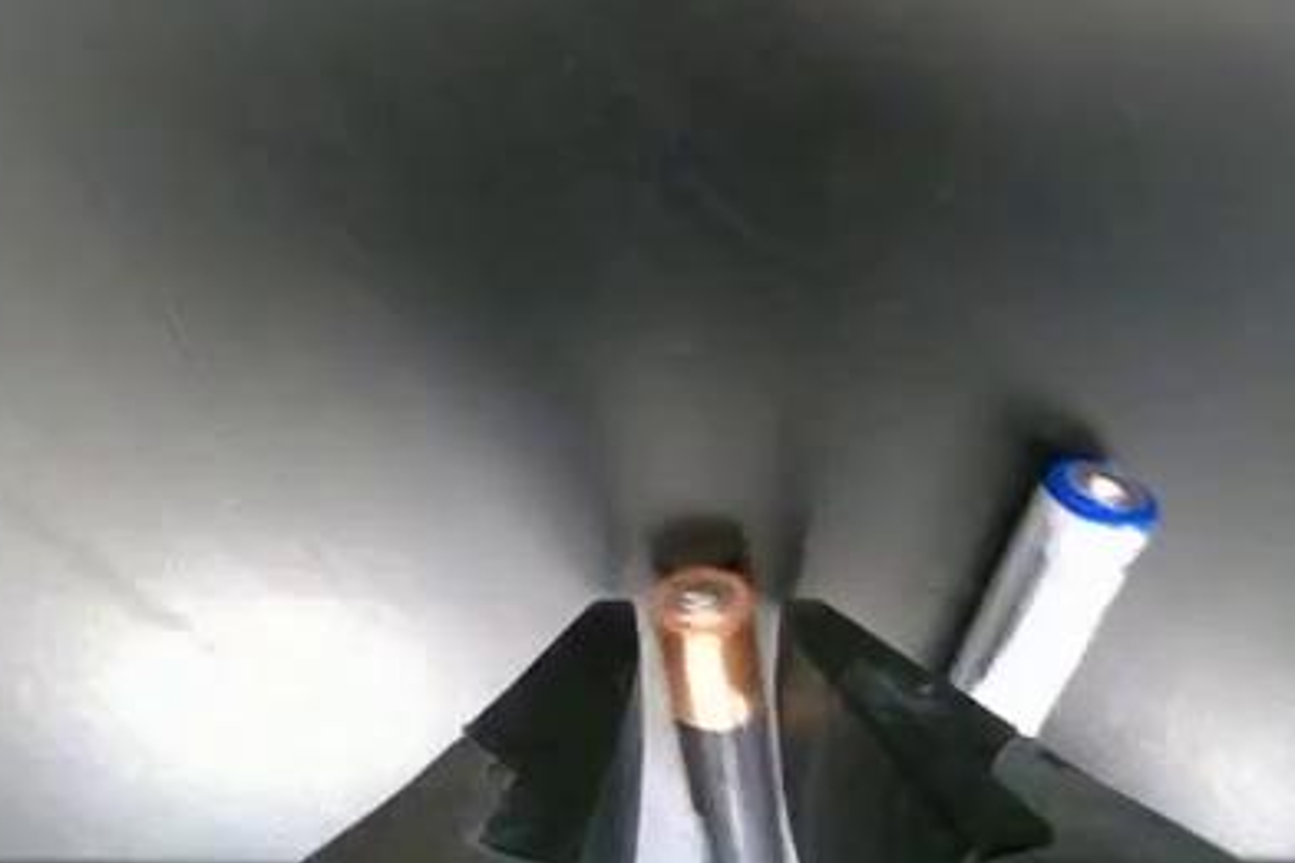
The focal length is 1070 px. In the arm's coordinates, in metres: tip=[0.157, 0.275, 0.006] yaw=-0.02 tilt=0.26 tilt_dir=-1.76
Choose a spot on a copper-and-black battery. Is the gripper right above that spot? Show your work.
Copper-and-black battery: pixel (705, 596)
Where the gripper would land: (696, 650)
Error right in the image ≈ 0.000 m
Error up in the image ≈ 0.007 m
Image right, in the arm's axes = (cos(yaw), sin(yaw)) = (cos(-0.02), sin(-0.02)) = (1.000, -0.020)
Image up, in the arm's axes = (-sin(yaw), cos(yaw)) = (0.020, 1.000)
Move = error right × image right + error up × image up = 0.000 × (1.000, -0.020) + 0.007 × (0.020, 1.000) = (0.000, 0.007) m
New position = tip + move = (0.157, 0.275) + (0.000, 0.007) = (0.157, 0.282) m
Length of the move = √(0.000² + 0.007²) = 0.007 m
Lined up (within 0.02 m)? 0.007 < 0.02, so yes
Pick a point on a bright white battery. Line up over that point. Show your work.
Bright white battery: pixel (1088, 527)
Where the gripper would land: (696, 650)
Error right in the image ≈ 0.033 m
Error up in the image ≈ 0.021 m
Image right, in the arm's axes = (cos(yaw), sin(yaw)) = (cos(-0.02), sin(-0.02)) = (1.000, -0.020)
Image up, in the arm's axes = (-sin(yaw), cos(yaw)) = (0.020, 1.000)
Move = error right × image right + error up × image up = 0.033 × (1.000, -0.020) + 0.021 × (0.020, 1.000) = (0.033, 0.020) m
New position = tip + move = (0.157, 0.275) + (0.033, 0.020) = (0.190, 0.295) m
Length of the move = √(0.033² + 0.020²) = 0.039 m
Lined up already (within 0.02 m)? 0.039 ≥ 0.02, so no
